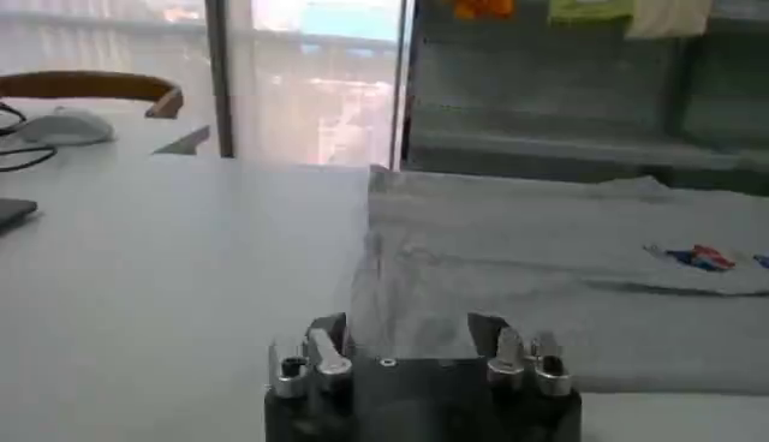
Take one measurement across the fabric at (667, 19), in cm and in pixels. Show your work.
Actual size ≈ 18.4 cm
Opposite edges: (632, 19), (707, 19)
Size in the image = 707 - 632 = 75 px
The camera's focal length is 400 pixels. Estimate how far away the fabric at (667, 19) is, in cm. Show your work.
Depth = focal length · actual size / size in the image = 400 · 18.4 / 75 = 98.1 cm
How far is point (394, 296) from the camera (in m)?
0.261
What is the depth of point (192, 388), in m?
0.184
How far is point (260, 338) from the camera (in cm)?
21.8
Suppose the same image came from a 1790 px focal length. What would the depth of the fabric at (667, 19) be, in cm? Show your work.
Depth = focal length · actual size / size in the image = 1790 · 18.4 / 75 = 439.1 cm
